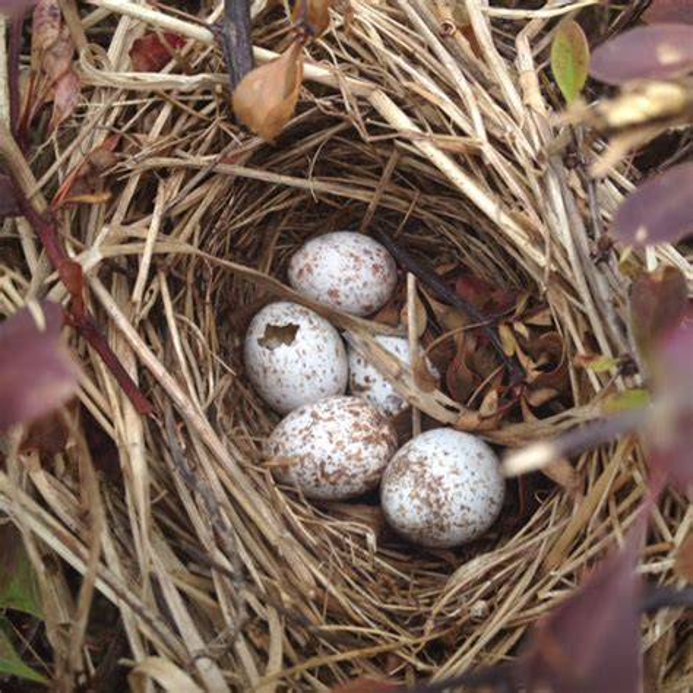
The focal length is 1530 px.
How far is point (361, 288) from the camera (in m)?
0.256
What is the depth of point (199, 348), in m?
0.235
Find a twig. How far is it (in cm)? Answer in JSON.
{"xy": [449, 298], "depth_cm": 25.6}
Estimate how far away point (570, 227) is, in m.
0.221
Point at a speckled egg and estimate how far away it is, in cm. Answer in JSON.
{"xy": [334, 448], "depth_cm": 23.8}
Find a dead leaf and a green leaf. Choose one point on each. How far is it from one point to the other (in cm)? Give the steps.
Dead leaf: pixel (271, 94), depth ~ 20.4 cm
Green leaf: pixel (570, 59), depth ~ 21.4 cm
Gap across the image ~ 4.2 cm
Depth gap = 21.4 - 20.4 = 1.0 cm
Straight-line distance = sqrt(gap across the image**2 + depth gap**2) = sqrt(4.2**2 + 1.0**2) = 4.3 cm
